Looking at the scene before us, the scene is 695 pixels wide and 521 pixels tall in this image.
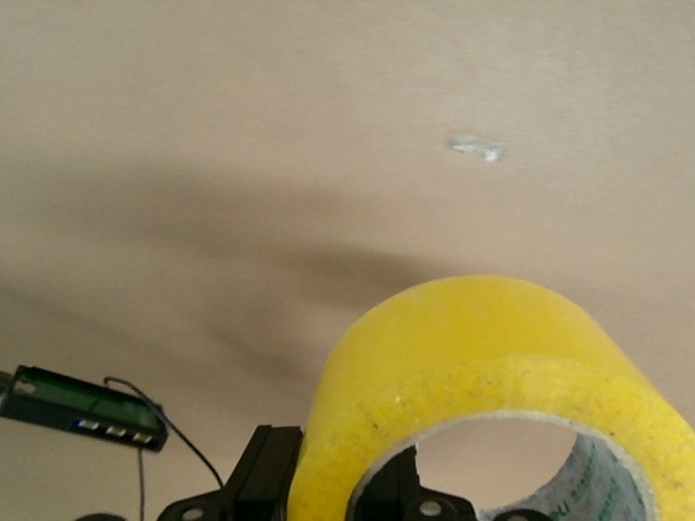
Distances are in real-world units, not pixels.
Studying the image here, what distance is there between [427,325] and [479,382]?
22 millimetres

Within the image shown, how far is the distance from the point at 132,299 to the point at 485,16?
222mm

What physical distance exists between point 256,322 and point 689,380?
240mm

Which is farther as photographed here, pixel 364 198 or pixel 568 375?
pixel 364 198

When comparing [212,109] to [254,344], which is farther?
[254,344]

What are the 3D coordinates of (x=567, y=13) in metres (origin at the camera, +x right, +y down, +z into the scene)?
(0.100, -0.112, 0.226)

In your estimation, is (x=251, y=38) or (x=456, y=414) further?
(x=251, y=38)

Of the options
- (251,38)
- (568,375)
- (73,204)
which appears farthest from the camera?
(73,204)

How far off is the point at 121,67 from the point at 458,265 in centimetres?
18.7

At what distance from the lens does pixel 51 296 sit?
0.874 feet

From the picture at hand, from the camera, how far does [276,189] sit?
0.818ft

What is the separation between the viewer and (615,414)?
0.10 meters

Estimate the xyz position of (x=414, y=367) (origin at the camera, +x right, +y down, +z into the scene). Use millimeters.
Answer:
(15, 23, 107)

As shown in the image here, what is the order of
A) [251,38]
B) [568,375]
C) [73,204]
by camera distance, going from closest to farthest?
1. [568,375]
2. [251,38]
3. [73,204]

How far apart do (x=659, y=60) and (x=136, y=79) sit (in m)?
0.24

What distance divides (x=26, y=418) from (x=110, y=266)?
80 mm

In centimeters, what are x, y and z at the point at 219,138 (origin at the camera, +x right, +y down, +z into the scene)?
(-6.1, -5.8, 24.4)

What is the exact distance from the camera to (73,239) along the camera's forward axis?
25.8 cm

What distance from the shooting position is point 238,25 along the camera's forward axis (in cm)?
23.1

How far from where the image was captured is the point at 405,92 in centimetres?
23.6

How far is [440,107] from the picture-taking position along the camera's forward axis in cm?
23.8

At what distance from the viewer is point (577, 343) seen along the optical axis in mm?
109

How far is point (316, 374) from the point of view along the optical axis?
27.3 centimetres
